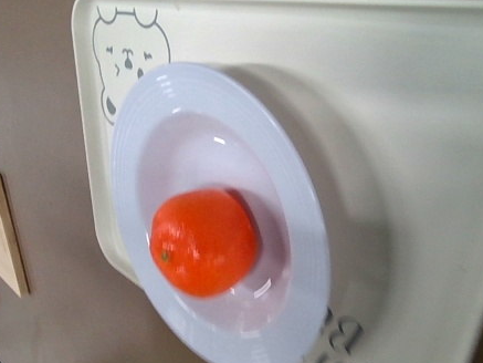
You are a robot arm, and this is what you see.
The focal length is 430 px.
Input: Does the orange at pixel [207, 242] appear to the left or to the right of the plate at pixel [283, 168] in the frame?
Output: Left
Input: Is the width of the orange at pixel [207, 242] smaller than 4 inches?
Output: Yep
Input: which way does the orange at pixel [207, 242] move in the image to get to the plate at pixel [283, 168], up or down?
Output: Up
